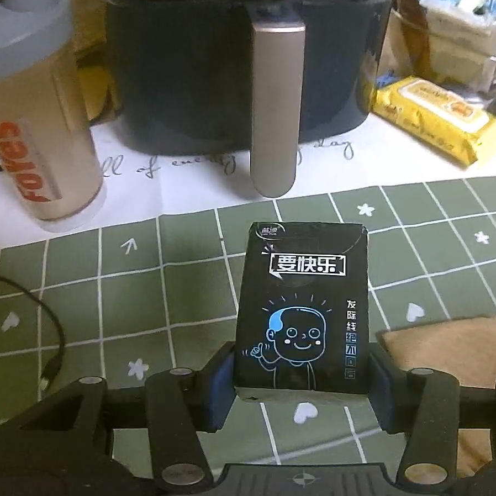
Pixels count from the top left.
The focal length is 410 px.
Treating the picture as a map oriented with south at the top, which is further south: the yellow wipes pack at x=439, y=120 or the black tissue pack at x=304, y=310?
=> the yellow wipes pack
For the black tissue pack at x=304, y=310 and the yellow wipes pack at x=439, y=120 to be equally far from the camera by moving only the yellow wipes pack at x=439, y=120, should the yellow wipes pack at x=439, y=120 go away from the camera or toward the camera?
=> toward the camera
Starting above the black tissue pack at x=304, y=310, does the gripper need to move left in the image to reach the yellow wipes pack at x=439, y=120?
=> no
If you cut out the yellow wipes pack at x=439, y=120 and the shaker bottle at x=31, y=111 and pasted them in a row reversing their left-to-right order, which would be leftmost, the shaker bottle at x=31, y=111 or the yellow wipes pack at x=439, y=120?
=> the yellow wipes pack
If the camera fired its flash, would the yellow wipes pack at x=439, y=120 catch less of that light than the shaker bottle at x=31, y=111?
=> yes
To put the shaker bottle at x=31, y=111 dead centre, is aiming the camera a bit more to the left the correct fix?
=> yes
